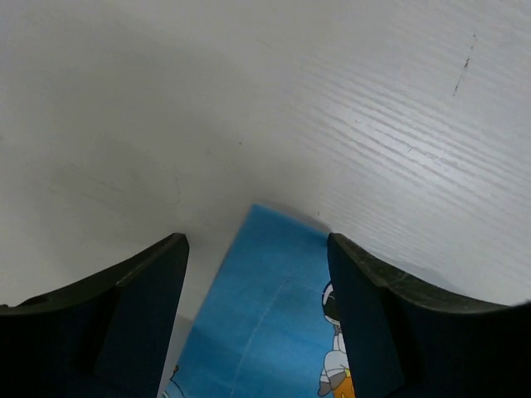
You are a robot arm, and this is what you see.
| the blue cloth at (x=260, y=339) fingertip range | 5 cm |
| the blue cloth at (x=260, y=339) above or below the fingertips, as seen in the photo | below |
